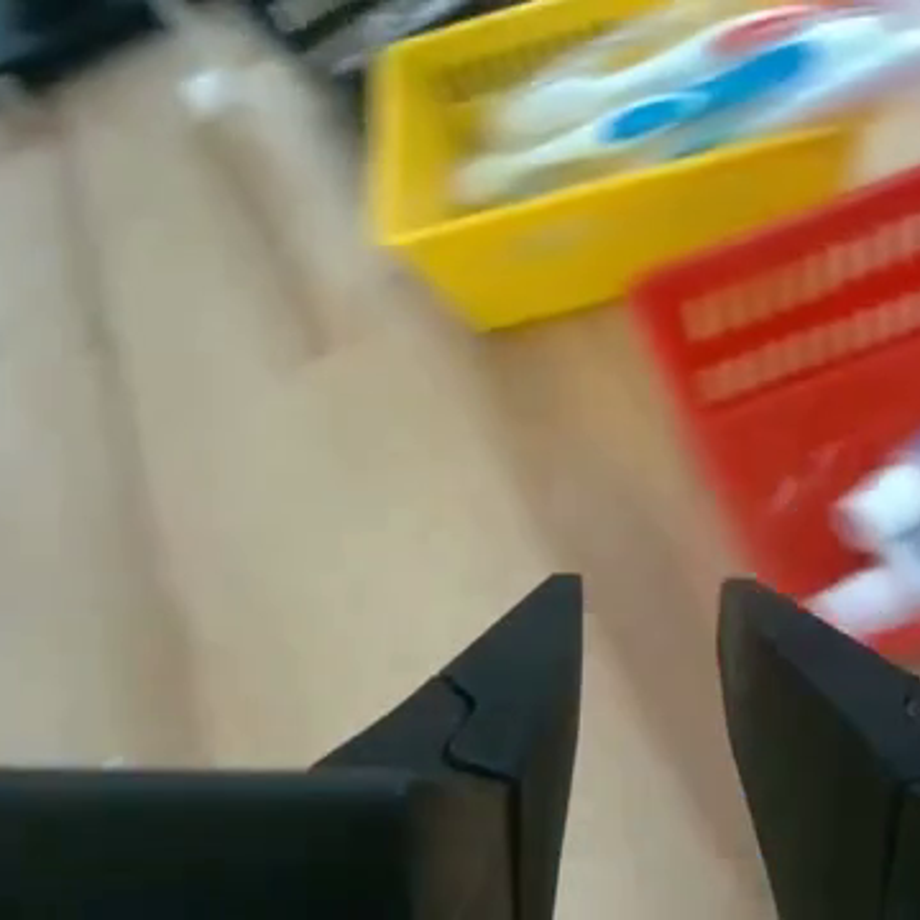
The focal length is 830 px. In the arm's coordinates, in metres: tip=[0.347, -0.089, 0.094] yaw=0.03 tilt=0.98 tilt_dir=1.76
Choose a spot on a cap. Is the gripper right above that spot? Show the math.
Cap: pixel (895, 499)
Where the gripper would land: (734, 794)
Offset right in the image ~ 0.047 m
Offset up in the image ~ 0.063 m
Image right, in the arm's axes = (cos(yaw), sin(yaw)) = (cos(0.03), sin(0.03)) = (1.000, 0.030)
Image up, in the arm's axes = (-sin(yaw), cos(yaw)) = (-0.030, 1.000)
Move = offset right * image right + offset up * image up = 0.047 * (1.000, 0.030) + 0.063 * (-0.030, 1.000) = (0.045, 0.064) m
Target = tip + move = (0.347, -0.089) + (0.045, 0.064) = (0.392, -0.025) m
Length of the move = sqrt(0.045**2 + 0.064**2) = 0.078 m
Lined up (within 0.02 m)? 0.078 >= 0.02, so no
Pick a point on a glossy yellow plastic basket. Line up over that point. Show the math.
Glossy yellow plastic basket: pixel (527, 259)
Where the gripper would land: (734, 794)
Offset right in the image ~ -0.046 m
Offset up in the image ~ 0.153 m
Image right, in the arm's axes = (cos(yaw), sin(yaw)) = (cos(0.03), sin(0.03)) = (1.000, 0.030)
Image up, in the arm's axes = (-sin(yaw), cos(yaw)) = (-0.030, 1.000)
Move = offset right * image right + offset up * image up = -0.046 * (1.000, 0.030) + 0.153 * (-0.030, 1.000) = (-0.051, 0.152) m
Target = tip + move = (0.347, -0.089) + (-0.051, 0.152) = (0.296, 0.063) m
Length of the move = sqrt((-0.051)**2 + 0.152**2) = 0.160 m
Lined up before the move (within 0.02 m)? 0.160 >= 0.02, so no
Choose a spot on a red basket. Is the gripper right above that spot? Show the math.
Red basket: pixel (829, 328)
Where the gripper would land: (734, 794)
Offset right in the image ~ 0.041 m
Offset up in the image ~ 0.124 m
Image right, in the arm's axes = (cos(yaw), sin(yaw)) = (cos(0.03), sin(0.03)) = (1.000, 0.030)
Image up, in the arm's axes = (-sin(yaw), cos(yaw)) = (-0.030, 1.000)
Move = offset right * image right + offset up * image up = 0.041 * (1.000, 0.030) + 0.124 * (-0.030, 1.000) = (0.037, 0.125) m
Target = tip + move = (0.347, -0.089) + (0.037, 0.125) = (0.384, 0.036) m
Length of the move = sqrt(0.037**2 + 0.125**2) = 0.130 m
Lined up (within 0.02 m)? 0.130 >= 0.02, so no
